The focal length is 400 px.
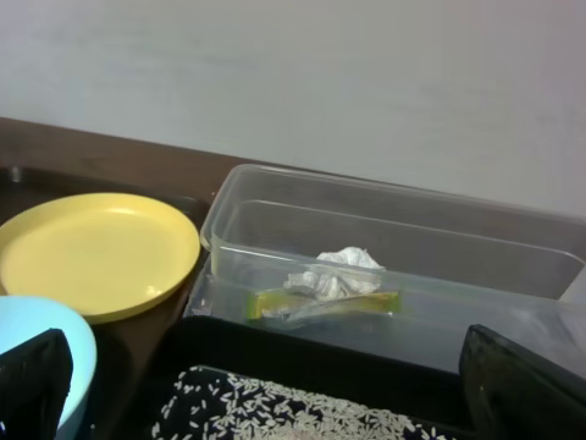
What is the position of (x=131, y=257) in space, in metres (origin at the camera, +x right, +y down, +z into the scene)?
(-0.153, 0.035, 0.363)

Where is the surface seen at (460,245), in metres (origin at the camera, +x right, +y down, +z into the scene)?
(0.153, 0.023, 0.378)

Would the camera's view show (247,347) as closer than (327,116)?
Yes

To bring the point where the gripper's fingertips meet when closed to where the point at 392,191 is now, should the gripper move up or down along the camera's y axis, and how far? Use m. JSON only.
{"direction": "up", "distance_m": 0.059}

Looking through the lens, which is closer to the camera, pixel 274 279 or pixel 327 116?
pixel 274 279

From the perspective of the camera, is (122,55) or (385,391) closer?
(385,391)

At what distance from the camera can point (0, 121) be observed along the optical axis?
599mm

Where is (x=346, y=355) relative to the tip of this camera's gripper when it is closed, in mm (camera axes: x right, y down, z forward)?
(43, 54, 168)

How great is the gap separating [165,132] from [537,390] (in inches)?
24.13

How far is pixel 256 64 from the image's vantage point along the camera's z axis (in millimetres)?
549

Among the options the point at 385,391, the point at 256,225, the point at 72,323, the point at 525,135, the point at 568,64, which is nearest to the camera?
the point at 72,323

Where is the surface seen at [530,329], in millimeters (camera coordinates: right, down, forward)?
(212, 98, 373)

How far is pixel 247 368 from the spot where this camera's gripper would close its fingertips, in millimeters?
194

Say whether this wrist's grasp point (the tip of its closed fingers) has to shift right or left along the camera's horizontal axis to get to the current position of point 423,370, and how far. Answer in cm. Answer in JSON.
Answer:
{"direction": "right", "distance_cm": 9.0}

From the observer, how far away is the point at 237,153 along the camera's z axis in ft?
2.021

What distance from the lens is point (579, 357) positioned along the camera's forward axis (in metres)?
0.344

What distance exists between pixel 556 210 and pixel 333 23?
42.5cm

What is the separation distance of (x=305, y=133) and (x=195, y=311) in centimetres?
35.6

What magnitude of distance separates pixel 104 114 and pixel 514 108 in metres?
0.595

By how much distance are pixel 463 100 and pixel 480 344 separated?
0.532 m

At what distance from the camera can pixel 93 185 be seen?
0.464m

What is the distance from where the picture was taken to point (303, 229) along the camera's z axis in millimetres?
368

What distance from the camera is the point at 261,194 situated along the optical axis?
34.8 cm

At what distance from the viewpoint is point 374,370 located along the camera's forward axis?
0.863 ft

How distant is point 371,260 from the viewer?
0.355m

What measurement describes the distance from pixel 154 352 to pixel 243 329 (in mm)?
59

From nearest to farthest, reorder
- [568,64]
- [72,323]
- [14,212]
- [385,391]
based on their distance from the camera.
[72,323] < [385,391] < [14,212] < [568,64]
